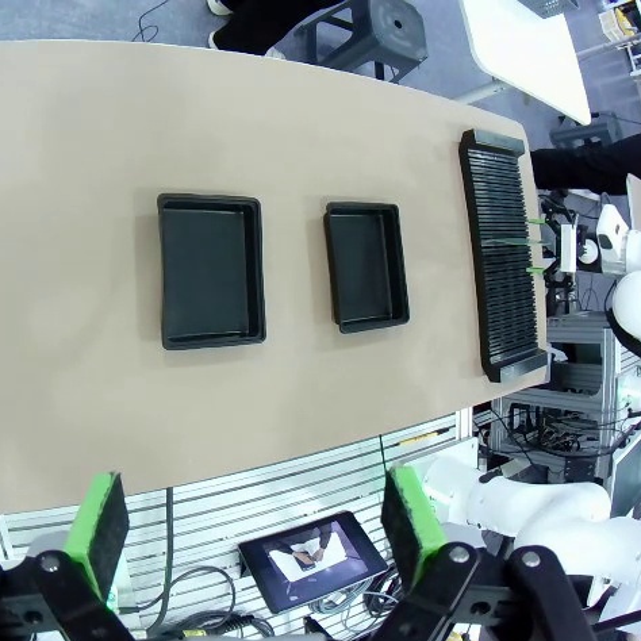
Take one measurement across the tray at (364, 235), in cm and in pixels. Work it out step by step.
Physical size ≈ 19.3 cm
Edge pixels: (360, 203), (373, 329)
Apparent size = √((373 - 360)² + (329 - 203)²) = 127 px
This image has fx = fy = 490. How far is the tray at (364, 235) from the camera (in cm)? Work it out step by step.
Depth = focal length · physical size / apparent size = 490 · 19.3 / 127 = 74.5 cm
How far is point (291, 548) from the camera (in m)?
0.817
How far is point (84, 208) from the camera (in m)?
0.553
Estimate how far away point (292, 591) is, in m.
0.743
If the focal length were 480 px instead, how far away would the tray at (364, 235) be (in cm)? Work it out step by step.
Depth = focal length · physical size / apparent size = 480 · 19.3 / 127 = 72.9 cm
